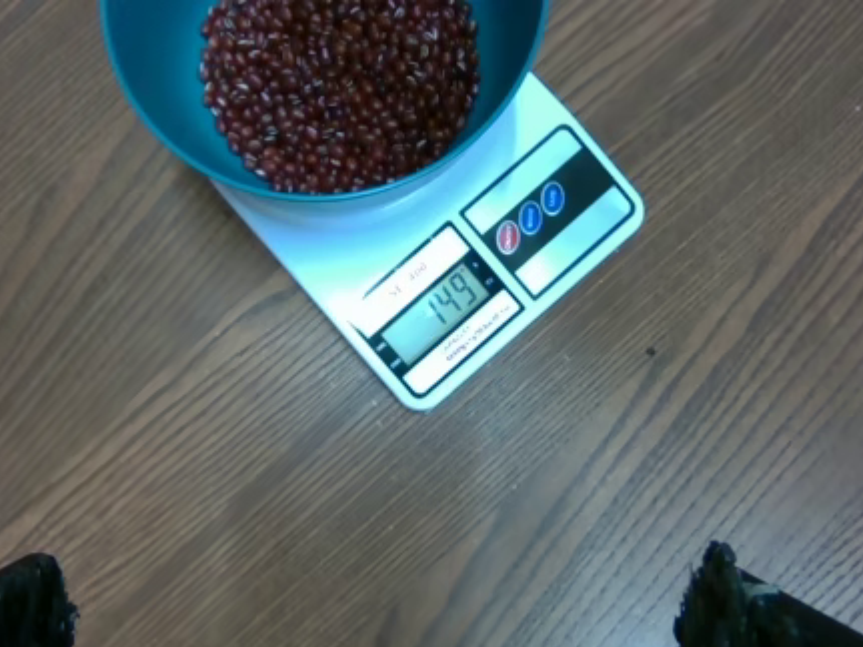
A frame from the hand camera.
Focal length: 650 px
Are my fingertips within 20 inches of the flat white rectangular scale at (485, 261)?
Options: No | Yes
Yes
Next target the small dark red-brown beans: what gripper-frame move gets the fingertips there?
Options: 0.8 inches left, 2.1 inches up, 9.4 inches forward | 0.8 inches left, 2.1 inches down, 9.4 inches forward
0.8 inches left, 2.1 inches up, 9.4 inches forward
